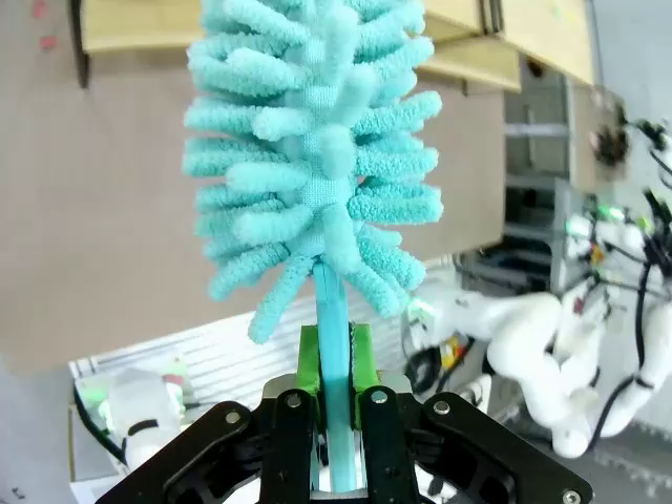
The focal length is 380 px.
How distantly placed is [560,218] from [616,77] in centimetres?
208.3

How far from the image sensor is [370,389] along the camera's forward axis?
112mm

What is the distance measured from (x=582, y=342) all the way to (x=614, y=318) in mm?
1086

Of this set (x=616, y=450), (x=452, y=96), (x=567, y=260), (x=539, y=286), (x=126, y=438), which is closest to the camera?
(x=126, y=438)

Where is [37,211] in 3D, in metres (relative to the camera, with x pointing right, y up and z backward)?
(-0.419, 0.064, -0.412)

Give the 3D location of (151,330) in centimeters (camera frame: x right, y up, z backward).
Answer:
(-29.2, -11.4, -54.3)

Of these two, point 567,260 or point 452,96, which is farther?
point 567,260

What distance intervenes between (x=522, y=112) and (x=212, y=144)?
3.150 metres

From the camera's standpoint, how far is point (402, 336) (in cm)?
107.2

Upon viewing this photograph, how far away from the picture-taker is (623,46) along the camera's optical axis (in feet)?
7.459

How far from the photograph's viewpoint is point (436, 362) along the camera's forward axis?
114.4 centimetres

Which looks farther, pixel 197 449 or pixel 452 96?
pixel 452 96

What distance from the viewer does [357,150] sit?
0.348 feet

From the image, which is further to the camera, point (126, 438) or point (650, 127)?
point (650, 127)

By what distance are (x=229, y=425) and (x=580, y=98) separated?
203.8cm

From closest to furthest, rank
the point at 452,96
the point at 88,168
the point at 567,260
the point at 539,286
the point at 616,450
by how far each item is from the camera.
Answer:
the point at 88,168
the point at 452,96
the point at 567,260
the point at 539,286
the point at 616,450

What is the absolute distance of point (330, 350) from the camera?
0.120 metres

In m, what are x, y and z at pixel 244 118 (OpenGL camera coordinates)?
(-0.026, 0.038, -0.098)

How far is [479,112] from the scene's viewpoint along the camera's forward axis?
0.890 meters

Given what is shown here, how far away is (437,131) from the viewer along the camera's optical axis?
815mm

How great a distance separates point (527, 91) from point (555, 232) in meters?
1.590

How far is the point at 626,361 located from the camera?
2.575 meters

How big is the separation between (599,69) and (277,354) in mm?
3561
